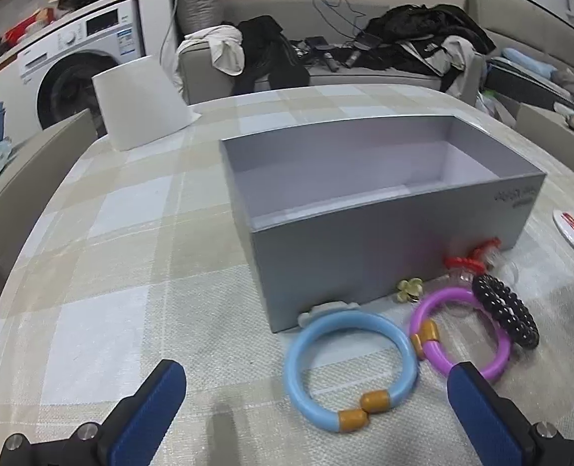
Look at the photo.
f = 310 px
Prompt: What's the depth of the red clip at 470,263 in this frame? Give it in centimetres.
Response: 14.4 cm

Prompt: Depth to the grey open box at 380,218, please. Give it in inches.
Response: 4.7 in

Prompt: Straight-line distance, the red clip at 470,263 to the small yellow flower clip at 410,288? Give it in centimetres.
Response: 3.7 cm

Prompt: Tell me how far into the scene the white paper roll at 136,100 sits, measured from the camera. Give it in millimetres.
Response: 347 mm

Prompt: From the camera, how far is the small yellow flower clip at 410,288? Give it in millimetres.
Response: 151 mm

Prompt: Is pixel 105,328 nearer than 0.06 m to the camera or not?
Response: no

